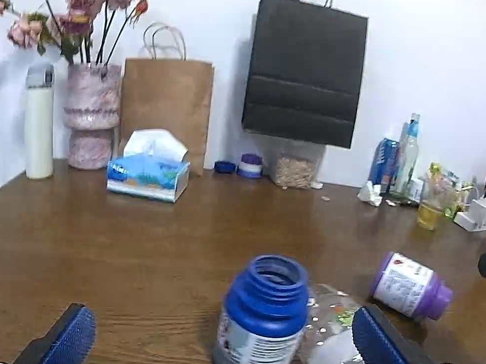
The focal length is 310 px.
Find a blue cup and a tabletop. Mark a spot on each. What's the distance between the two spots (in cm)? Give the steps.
Blue cup: pixel (262, 324), depth ≈ 18.7 cm
Tabletop: pixel (126, 249), depth ≈ 37.1 cm
Difference in the image plane ≈ 15.0 cm
Depth difference = 37.1 - 18.7 = 18.4 cm
Distance = sqrt(difference in the image plane^2 + depth difference^2) = sqrt(15.0^2 + 18.4^2) = 23.7 cm
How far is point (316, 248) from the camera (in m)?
0.450
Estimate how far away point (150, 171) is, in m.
0.511
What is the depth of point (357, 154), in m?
0.804
